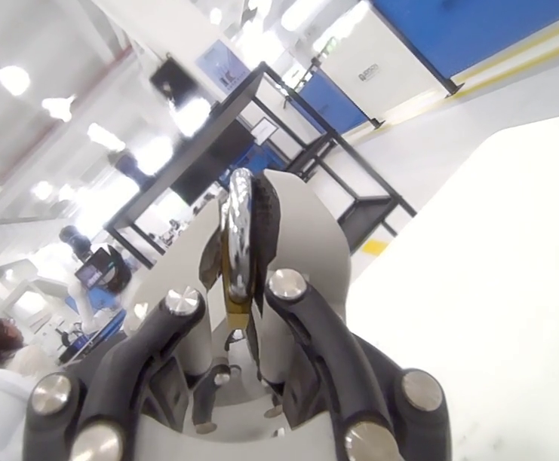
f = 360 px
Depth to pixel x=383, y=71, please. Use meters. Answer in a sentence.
The depth of pixel x=383, y=71 is 3.601m.
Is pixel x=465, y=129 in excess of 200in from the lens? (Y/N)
N
